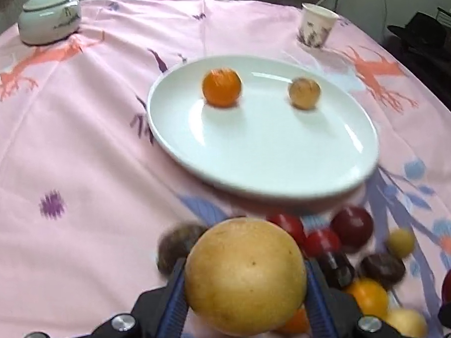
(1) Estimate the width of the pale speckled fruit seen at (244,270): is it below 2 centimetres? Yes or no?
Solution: no
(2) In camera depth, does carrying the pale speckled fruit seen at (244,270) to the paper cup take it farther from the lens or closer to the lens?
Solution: farther
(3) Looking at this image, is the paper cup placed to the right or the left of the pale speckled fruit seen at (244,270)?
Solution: right
